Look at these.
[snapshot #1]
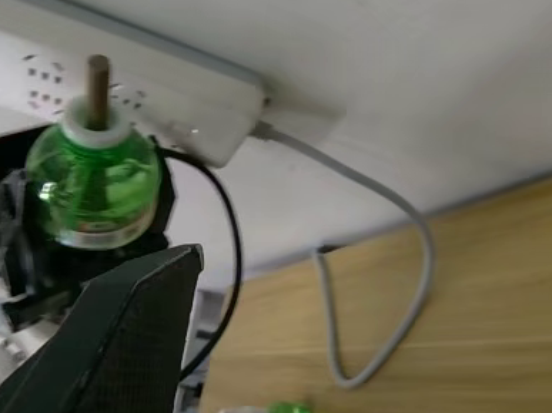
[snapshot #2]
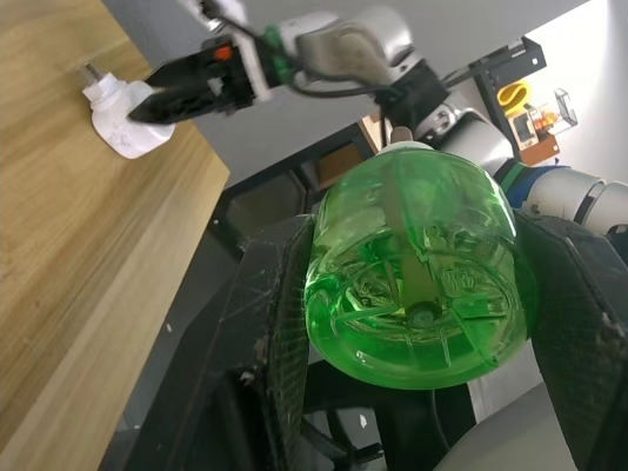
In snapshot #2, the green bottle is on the right.
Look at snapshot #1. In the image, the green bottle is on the left.
